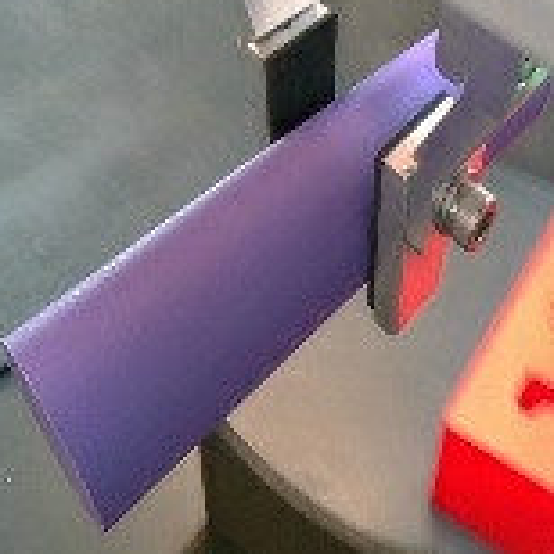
What distance is there between the spot at column 116, row 404 and the spot at column 178, row 5? Give it in millimeters.
=> 487
What distance is there between the spot at column 268, row 303 and the spot at column 469, row 411? Give it in millimeters.
=> 196
What distance is there between the spot at column 257, row 469 and the spot at column 88, row 98? Give it in millimeters.
=> 305
Guess how far the spot at column 80, row 372 is from the lens. Give it in millimeters.
=> 103
depth of the spot at column 257, row 469
Give it in millimeters.
=> 247
